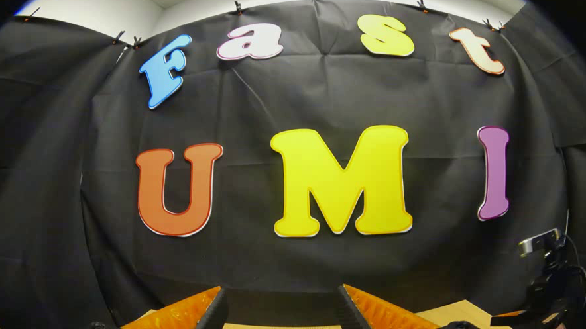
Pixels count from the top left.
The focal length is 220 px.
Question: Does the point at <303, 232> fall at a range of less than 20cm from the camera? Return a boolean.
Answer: False

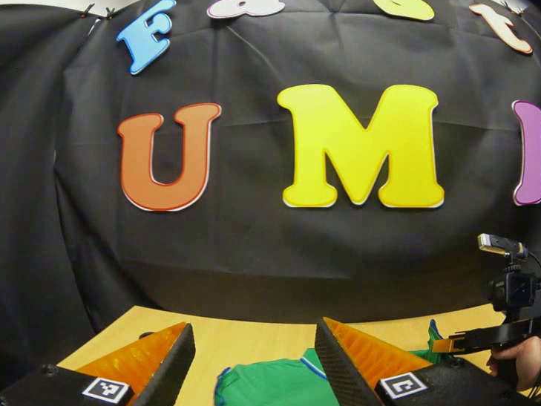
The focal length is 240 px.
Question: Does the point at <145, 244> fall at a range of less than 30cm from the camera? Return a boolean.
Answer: False

